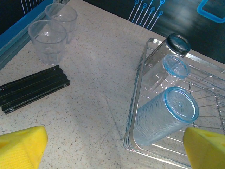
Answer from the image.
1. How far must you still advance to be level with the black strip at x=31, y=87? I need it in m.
0.204 m.
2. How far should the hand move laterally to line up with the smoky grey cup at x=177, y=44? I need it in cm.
Right: 14.6 cm.
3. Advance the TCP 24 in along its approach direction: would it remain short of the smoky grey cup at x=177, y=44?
No.
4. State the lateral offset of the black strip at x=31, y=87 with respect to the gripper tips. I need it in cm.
Left: 19.2 cm.
